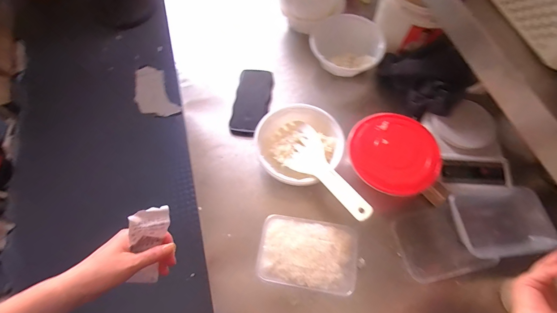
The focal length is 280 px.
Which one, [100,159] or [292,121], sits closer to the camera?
[292,121]

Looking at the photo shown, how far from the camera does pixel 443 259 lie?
1.652 feet

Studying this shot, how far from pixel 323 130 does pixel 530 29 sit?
1.060ft

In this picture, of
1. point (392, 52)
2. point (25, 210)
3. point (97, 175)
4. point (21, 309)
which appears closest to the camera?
point (21, 309)

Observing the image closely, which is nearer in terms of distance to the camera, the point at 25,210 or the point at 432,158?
the point at 432,158

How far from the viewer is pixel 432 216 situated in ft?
1.75

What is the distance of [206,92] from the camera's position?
2.169 ft

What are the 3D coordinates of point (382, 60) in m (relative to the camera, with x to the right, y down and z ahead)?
(0.231, -0.215, 0.626)

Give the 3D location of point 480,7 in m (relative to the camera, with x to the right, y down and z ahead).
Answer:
(0.262, -0.193, 0.364)

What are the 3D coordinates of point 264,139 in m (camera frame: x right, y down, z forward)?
(-0.028, -0.034, 0.572)

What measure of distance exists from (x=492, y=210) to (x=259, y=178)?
43.5 centimetres

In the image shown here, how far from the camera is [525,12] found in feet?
1.03

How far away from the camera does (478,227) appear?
508 mm

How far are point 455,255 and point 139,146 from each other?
170.1 centimetres

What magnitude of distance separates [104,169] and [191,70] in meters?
1.18

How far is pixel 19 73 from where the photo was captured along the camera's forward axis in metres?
1.63

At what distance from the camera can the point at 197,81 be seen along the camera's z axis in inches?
26.74

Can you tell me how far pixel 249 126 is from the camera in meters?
0.61

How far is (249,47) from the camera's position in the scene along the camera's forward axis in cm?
103.6

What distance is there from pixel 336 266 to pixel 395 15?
0.51m

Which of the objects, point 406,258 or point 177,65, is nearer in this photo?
point 406,258

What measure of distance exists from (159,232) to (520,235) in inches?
23.64

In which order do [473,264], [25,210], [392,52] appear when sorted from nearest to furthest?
1. [473,264]
2. [392,52]
3. [25,210]
